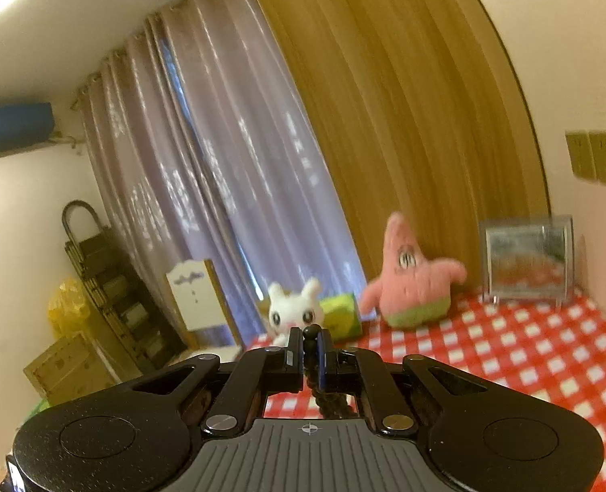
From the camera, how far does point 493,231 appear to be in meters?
0.557

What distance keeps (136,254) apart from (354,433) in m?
2.460

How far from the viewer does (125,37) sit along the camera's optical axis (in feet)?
5.258

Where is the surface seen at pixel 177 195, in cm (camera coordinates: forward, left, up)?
(180.8, 80.9, 33.2)

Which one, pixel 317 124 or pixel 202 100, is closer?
pixel 317 124

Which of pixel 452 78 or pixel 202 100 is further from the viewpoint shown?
pixel 202 100

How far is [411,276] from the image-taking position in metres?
0.594

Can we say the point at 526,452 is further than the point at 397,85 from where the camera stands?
No

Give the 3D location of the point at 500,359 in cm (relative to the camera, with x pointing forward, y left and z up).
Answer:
(42.1, -35.0, -19.6)

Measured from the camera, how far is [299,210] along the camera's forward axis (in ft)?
5.436

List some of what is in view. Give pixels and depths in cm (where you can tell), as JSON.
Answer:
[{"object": "bunny plush", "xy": [296, 313], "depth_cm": 62.7}, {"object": "bead necklace", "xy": [312, 334]}, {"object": "starfish plush", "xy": [410, 279], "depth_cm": 59.2}, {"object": "table", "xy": [511, 347], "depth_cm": 43.2}]

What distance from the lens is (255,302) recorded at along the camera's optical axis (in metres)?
1.838

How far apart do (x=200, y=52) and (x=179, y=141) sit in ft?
1.929

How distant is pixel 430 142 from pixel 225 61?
1.403 meters

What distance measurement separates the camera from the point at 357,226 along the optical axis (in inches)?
27.67

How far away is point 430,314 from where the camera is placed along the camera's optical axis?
1.940ft

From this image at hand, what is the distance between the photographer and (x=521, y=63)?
0.448 meters

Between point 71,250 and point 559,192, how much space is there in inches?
101.93
